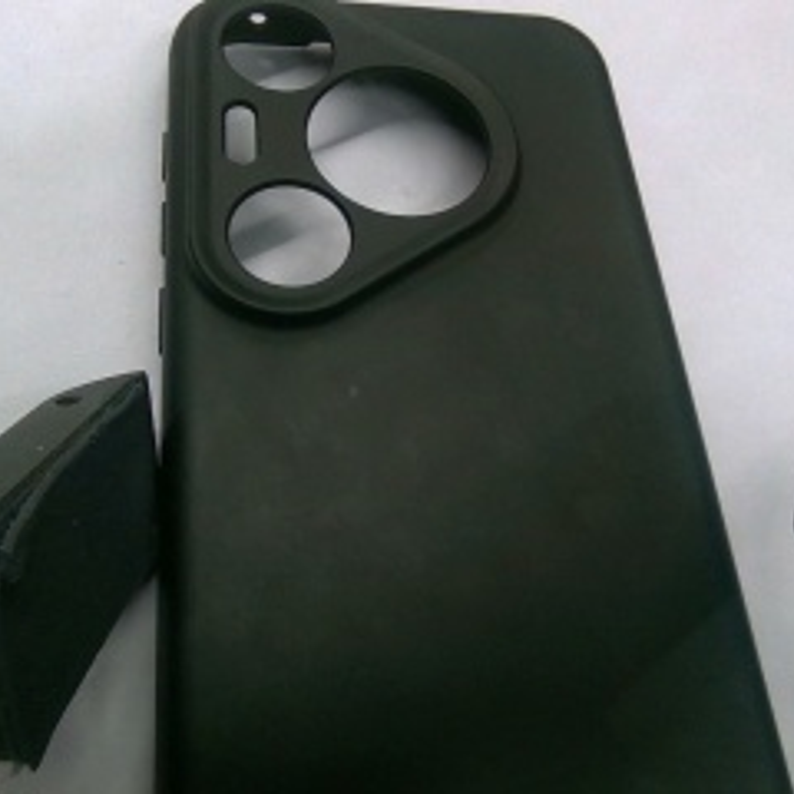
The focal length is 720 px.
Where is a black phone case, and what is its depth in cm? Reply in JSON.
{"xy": [454, 623], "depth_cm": 9.3}
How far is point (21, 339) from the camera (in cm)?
10.5
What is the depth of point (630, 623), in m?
0.096
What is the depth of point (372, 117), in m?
0.130
